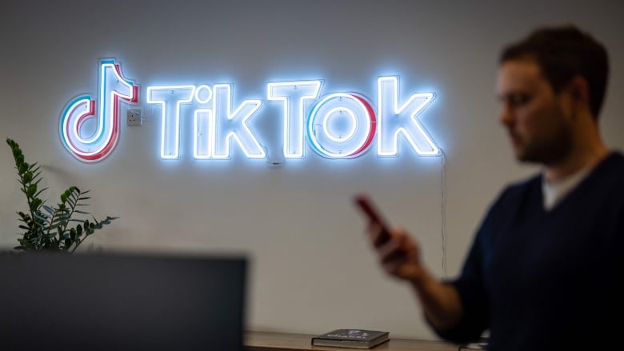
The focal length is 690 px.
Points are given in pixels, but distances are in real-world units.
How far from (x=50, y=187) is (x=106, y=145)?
51cm

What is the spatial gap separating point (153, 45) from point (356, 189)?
1.70 meters

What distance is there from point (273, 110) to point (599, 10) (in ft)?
6.47

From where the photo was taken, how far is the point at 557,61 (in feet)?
5.24

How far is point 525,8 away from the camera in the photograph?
400 centimetres

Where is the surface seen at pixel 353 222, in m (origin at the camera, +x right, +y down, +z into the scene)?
(0.25, 0.28, 4.14)

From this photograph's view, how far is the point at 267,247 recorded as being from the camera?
429cm

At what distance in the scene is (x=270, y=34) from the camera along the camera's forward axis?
4.41 meters

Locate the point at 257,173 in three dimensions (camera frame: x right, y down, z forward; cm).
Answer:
(-34, -1, 433)

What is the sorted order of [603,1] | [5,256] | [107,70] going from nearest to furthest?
[5,256] < [603,1] < [107,70]

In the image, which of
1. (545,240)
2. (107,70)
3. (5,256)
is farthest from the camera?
(107,70)

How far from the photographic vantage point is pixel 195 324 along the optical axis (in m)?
1.01

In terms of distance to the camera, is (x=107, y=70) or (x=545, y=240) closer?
(x=545, y=240)

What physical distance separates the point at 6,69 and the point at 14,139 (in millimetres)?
518

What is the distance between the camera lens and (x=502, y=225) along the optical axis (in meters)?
1.71

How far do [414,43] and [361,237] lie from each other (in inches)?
47.1

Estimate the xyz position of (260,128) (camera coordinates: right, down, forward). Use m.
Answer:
(-0.32, -0.29, 4.33)

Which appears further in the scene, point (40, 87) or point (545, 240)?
point (40, 87)

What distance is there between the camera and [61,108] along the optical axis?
4.75 m

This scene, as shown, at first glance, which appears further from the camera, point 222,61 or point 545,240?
point 222,61

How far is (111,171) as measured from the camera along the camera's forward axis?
15.0 feet

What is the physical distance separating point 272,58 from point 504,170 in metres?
1.58

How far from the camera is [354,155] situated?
4133 millimetres
